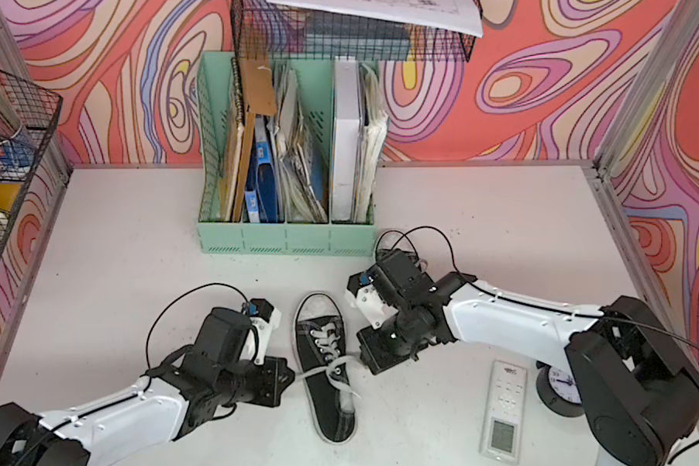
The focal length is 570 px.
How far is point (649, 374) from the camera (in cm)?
52.0
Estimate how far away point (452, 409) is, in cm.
89.4
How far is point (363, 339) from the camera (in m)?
0.826
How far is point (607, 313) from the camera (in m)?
0.529
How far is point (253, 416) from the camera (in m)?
0.888
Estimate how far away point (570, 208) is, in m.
1.157
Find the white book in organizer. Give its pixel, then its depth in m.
(340, 211), 1.101 m
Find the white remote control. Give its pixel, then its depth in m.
(501, 423), 0.858 m
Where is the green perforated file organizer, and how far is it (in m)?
(215, 236), 1.040 m
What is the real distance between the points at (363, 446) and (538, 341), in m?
0.401
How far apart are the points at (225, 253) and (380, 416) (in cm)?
40.8
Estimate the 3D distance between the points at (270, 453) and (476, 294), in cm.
41.5
